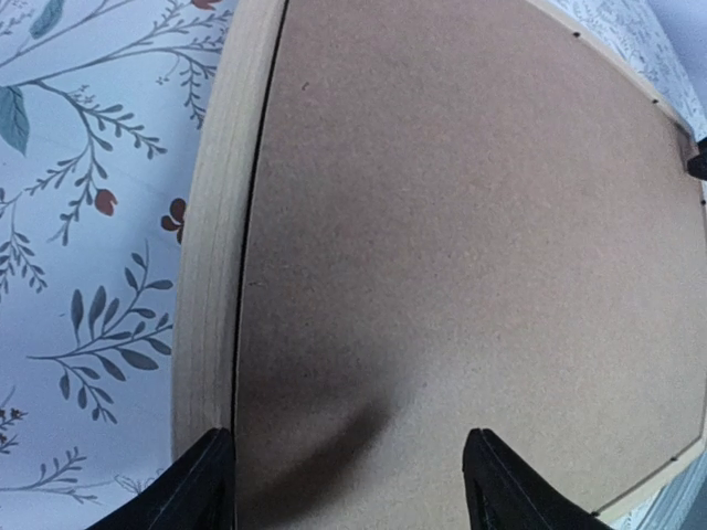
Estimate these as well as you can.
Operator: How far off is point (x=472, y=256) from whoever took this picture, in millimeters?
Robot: around 162 millimeters
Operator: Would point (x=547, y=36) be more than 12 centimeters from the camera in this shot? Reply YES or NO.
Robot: YES
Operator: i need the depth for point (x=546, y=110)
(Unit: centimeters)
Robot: around 20.4 centimeters
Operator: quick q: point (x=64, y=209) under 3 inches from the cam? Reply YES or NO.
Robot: NO
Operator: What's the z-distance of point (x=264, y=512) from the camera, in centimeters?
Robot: around 11.8 centimeters
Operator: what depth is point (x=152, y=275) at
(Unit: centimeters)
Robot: around 11.8 centimeters
